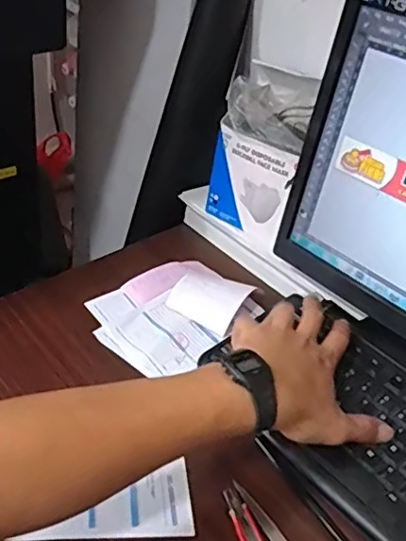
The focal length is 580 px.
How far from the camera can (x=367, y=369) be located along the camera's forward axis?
0.579 metres

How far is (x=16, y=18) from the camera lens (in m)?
0.648

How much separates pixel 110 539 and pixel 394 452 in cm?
24.6

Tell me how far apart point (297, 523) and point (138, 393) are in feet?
0.644

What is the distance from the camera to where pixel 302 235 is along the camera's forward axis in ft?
1.978

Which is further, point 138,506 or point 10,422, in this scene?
point 138,506

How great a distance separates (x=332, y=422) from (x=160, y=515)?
0.154 meters

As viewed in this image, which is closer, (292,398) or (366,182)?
(292,398)

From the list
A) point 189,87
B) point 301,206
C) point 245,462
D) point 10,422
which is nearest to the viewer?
point 10,422

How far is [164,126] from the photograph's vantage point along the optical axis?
761 millimetres

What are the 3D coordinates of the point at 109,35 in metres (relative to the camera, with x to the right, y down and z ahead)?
(-0.152, -0.382, 0.913)

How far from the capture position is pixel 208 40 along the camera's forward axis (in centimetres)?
70.0

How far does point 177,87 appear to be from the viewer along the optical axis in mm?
732

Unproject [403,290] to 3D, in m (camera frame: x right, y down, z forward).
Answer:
(0.180, 0.017, 0.548)

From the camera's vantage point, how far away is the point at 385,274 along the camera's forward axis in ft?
1.822

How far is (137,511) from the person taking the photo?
46.2cm

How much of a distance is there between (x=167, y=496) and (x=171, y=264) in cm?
28.5

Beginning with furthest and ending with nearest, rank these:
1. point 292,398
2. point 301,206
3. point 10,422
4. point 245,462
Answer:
point 301,206, point 245,462, point 292,398, point 10,422

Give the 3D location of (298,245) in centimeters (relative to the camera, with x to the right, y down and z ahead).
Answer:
(9.7, -2.7, 60.8)

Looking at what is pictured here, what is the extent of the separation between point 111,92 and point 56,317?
1.740 ft

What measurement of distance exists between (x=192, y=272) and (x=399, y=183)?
0.253 m

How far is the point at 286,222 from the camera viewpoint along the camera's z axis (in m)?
0.607
